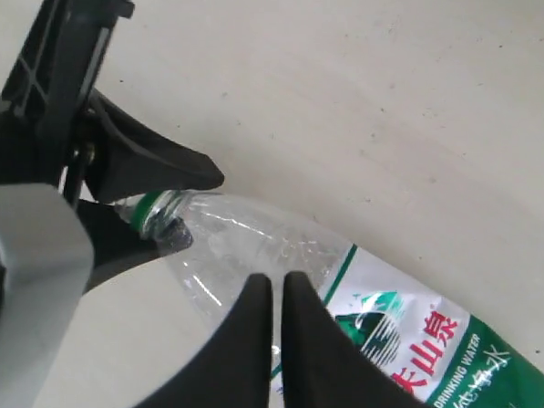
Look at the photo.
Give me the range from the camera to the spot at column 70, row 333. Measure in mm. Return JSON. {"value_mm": 283}
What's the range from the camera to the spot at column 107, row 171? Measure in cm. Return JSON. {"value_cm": 17.9}
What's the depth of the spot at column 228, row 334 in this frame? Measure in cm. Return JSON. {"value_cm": 8.6}
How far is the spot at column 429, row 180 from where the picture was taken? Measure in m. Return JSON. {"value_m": 0.210}
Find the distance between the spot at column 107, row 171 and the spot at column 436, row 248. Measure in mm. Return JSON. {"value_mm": 150}
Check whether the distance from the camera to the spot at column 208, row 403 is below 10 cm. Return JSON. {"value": true}
